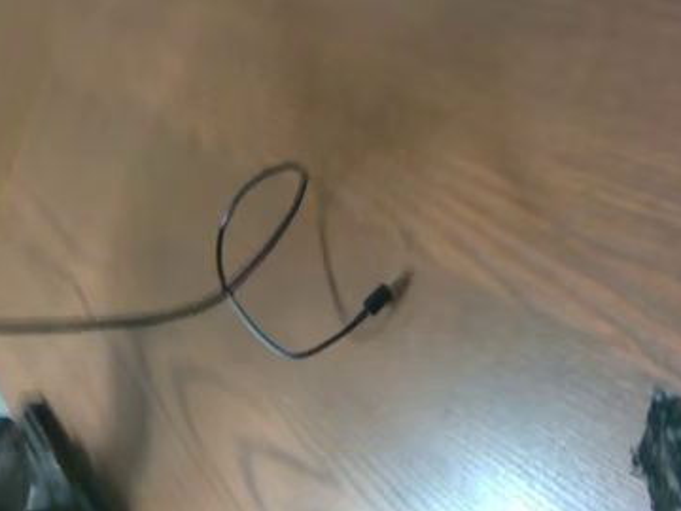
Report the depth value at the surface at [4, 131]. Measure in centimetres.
Close to 94.4 cm.
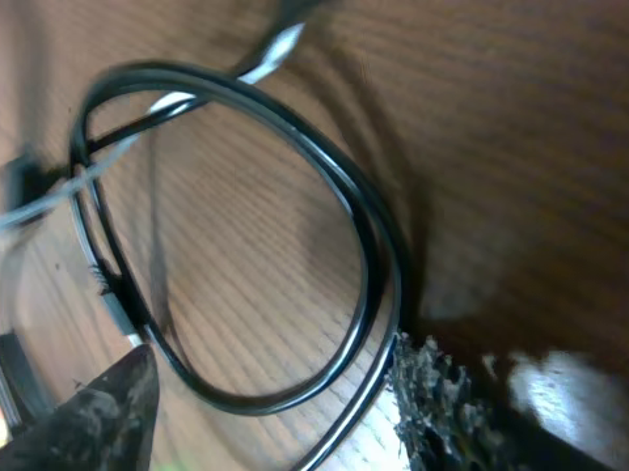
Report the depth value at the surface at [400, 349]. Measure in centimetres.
Close to 9.8 cm.
